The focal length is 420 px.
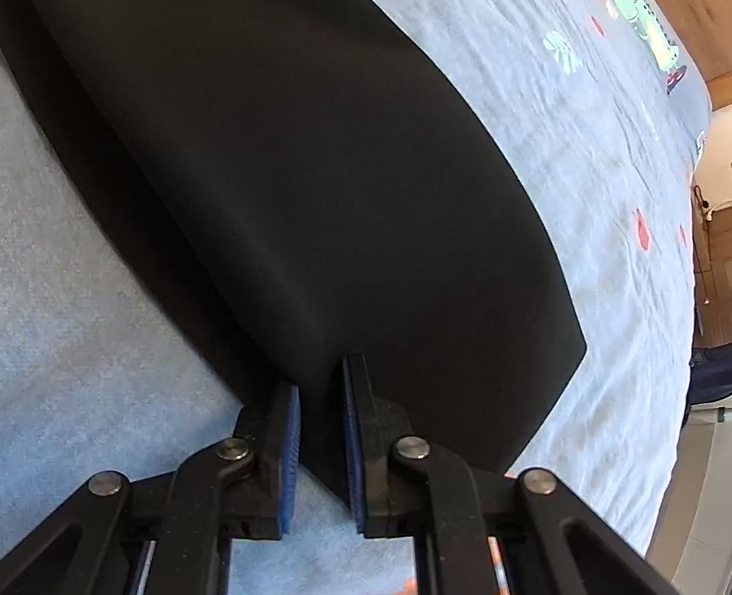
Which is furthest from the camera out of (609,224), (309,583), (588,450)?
(609,224)

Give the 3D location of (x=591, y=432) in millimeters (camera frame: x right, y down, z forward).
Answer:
(166, 100, 258)

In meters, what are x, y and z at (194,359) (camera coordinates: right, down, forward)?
(-0.055, 0.021, 0.125)

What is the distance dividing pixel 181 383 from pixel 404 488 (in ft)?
0.268

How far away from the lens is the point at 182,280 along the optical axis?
0.123m

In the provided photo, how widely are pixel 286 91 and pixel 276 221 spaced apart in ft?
0.165

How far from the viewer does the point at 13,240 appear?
0.305 ft

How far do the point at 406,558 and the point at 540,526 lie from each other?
13.0 centimetres

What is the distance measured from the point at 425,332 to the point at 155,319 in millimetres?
98

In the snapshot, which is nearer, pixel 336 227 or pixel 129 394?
pixel 129 394

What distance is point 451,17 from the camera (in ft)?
0.759

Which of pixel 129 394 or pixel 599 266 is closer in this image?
pixel 129 394

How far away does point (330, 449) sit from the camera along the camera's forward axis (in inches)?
5.25

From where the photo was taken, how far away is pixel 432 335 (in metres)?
0.161

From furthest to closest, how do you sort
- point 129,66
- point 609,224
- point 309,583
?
point 609,224 > point 309,583 > point 129,66

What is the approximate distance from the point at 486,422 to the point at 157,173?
162mm

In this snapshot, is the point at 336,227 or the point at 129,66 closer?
the point at 129,66

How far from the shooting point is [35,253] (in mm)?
98

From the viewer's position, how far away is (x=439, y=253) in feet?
0.555

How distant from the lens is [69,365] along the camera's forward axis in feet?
0.334

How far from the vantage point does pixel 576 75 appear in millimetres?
357

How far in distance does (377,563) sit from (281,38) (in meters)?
0.221

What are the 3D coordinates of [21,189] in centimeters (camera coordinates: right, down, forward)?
(-11.0, -3.3, 9.5)
